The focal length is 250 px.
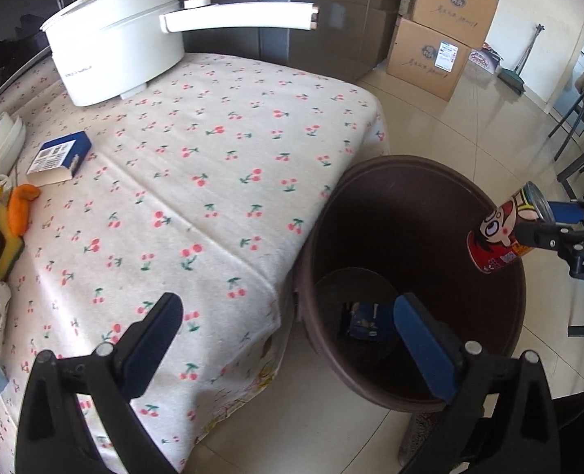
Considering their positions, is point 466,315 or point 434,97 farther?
point 434,97

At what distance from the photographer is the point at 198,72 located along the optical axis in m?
0.291

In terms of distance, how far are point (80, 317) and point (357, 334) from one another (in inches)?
15.58

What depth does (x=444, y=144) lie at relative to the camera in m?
0.706

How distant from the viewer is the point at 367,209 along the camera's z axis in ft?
1.024

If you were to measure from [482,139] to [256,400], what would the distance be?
3.833 ft

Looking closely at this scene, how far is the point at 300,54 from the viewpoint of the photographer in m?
0.414

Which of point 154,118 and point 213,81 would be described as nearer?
point 154,118

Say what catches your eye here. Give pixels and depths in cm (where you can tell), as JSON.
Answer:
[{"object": "small blue box", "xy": [59, 156]}, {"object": "red cartoon-print can", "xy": [502, 230]}, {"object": "long handle", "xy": [250, 17], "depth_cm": 21.5}, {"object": "blue biscuit box", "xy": [363, 320], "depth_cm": 40.6}, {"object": "cherry-print tablecloth", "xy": [200, 181], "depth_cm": 18.4}, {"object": "dark brown trash bin", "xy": [441, 220], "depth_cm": 29.8}]

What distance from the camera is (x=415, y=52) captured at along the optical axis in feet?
2.477

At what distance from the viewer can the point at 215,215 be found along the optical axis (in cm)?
17.0

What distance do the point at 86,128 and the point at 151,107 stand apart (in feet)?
0.352

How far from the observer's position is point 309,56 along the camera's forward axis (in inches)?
17.46

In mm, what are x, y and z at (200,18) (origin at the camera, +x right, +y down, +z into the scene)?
(-117, -278, 214)

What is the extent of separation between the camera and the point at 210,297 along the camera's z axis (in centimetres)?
14.1

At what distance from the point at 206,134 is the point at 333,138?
0.120m

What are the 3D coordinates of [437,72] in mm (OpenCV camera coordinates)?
(635, -698, 773)

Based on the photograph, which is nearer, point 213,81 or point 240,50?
point 213,81
